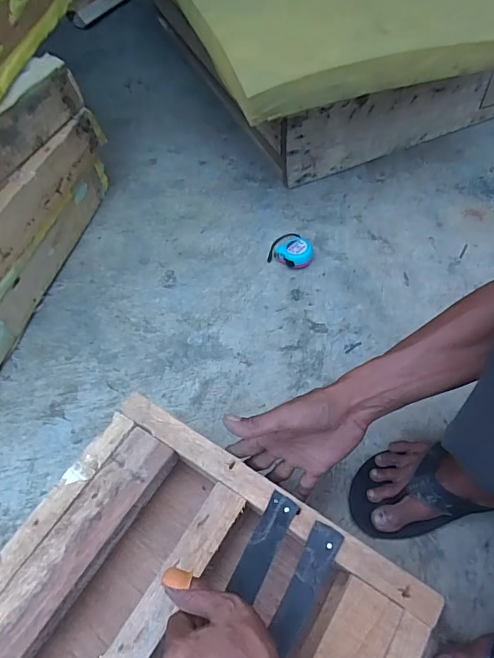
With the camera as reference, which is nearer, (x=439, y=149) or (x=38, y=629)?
(x=38, y=629)

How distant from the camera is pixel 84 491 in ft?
1.587

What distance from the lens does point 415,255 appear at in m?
0.811

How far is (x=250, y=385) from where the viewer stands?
2.296 feet

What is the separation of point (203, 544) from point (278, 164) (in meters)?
0.777

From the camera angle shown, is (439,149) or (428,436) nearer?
(428,436)

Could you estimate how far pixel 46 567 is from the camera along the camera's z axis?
1.470ft

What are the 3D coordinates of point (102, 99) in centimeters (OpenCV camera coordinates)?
(-39.0, -62.4, 122.3)

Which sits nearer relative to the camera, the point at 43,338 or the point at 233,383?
the point at 233,383

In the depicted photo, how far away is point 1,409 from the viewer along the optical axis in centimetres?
71.8

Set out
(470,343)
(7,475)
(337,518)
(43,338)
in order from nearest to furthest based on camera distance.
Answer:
1. (470,343)
2. (337,518)
3. (7,475)
4. (43,338)

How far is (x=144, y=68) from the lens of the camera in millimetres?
1285

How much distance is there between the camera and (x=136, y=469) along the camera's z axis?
19.45 inches

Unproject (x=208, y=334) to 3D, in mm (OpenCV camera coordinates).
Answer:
(-66, 10, 766)

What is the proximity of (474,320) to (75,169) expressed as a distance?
0.776m

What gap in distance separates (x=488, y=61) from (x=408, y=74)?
14.9cm

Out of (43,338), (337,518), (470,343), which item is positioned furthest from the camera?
(43,338)

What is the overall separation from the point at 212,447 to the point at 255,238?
0.510 m

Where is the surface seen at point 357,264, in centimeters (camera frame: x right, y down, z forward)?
(21.2, -12.1, 81.9)

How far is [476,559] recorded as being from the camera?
0.530 metres

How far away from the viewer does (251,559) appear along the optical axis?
421mm

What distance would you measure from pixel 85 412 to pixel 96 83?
100.6 centimetres

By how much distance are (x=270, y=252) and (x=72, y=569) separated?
61.0cm
